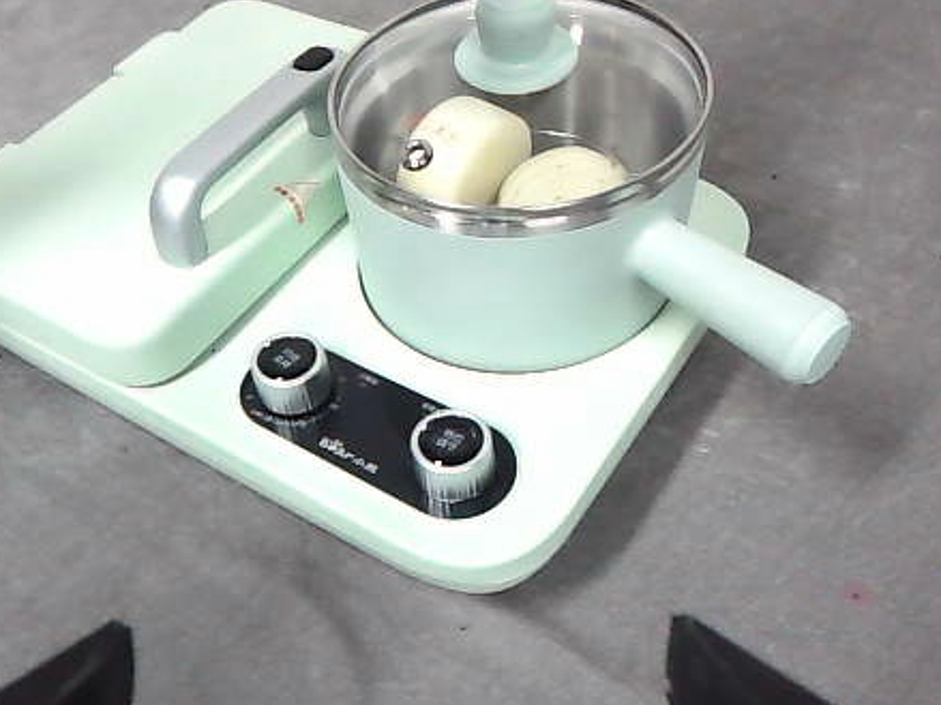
### If the gripper swept sideways toward the handle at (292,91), which of its sides, right or left, would the gripper reach first, as seen from the camera?
Right.

### From the camera's view, which side of the smooth cream-white block at (470,142) should you push, left or right, to slide it away from the handle?
Left.

